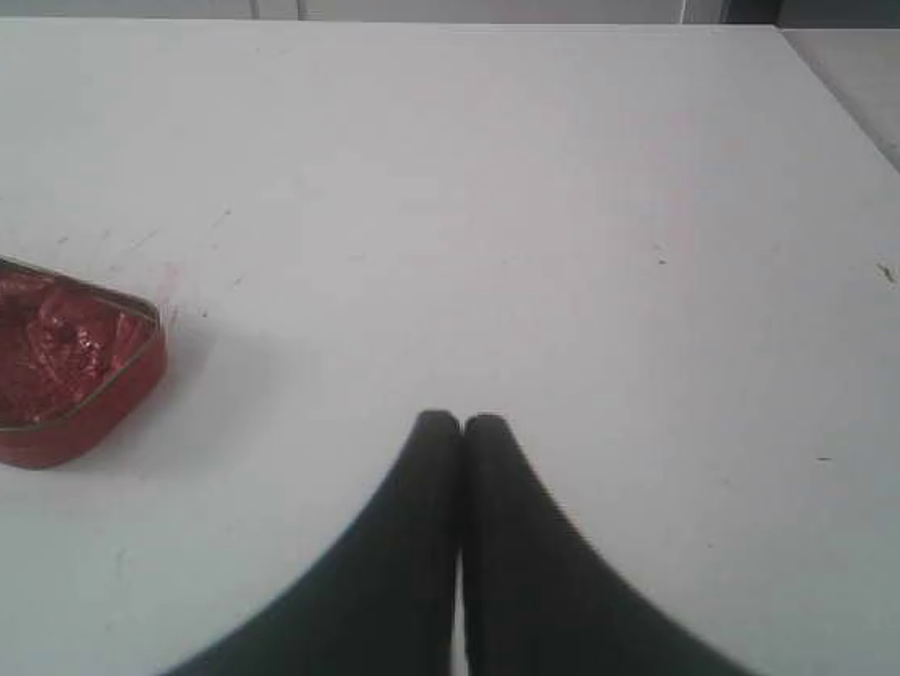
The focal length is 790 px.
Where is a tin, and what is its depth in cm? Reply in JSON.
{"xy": [40, 361], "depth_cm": 22.0}
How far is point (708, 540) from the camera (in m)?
0.20
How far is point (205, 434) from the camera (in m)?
0.23
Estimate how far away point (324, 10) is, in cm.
57.1
